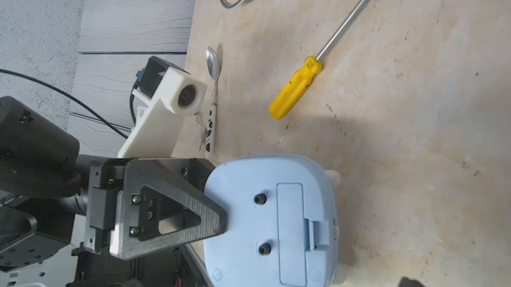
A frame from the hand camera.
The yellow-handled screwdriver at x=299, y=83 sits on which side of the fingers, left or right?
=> right
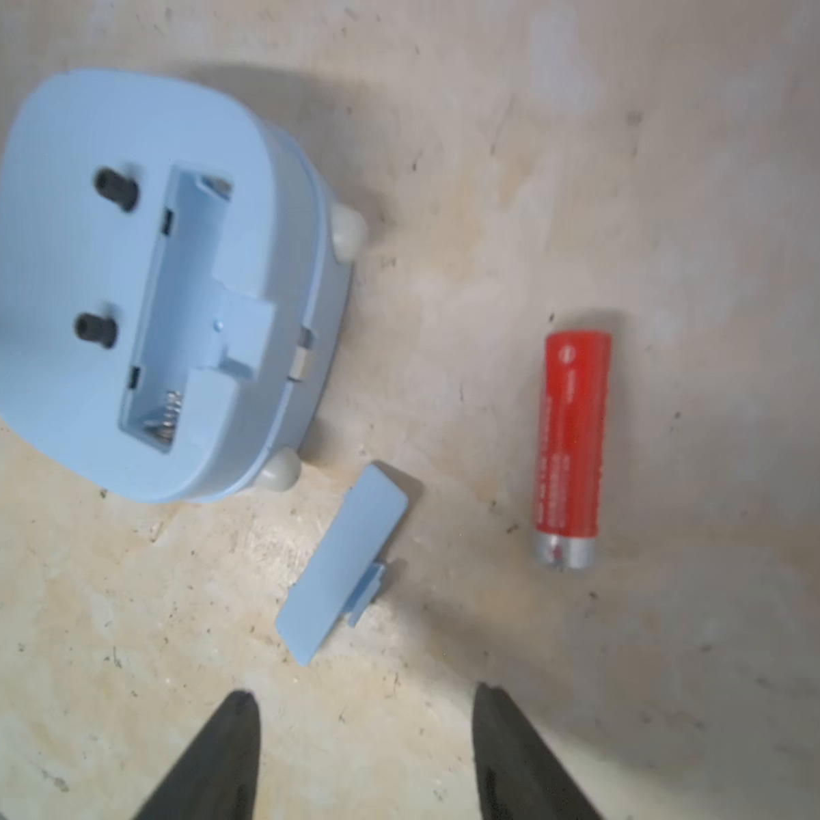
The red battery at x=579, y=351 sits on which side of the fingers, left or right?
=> right
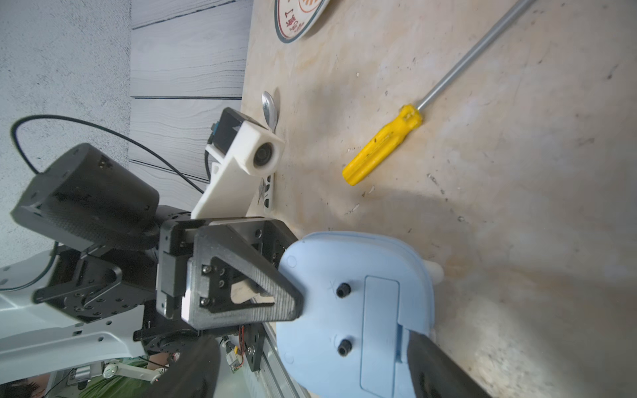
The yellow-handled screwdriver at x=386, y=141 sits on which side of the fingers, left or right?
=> right
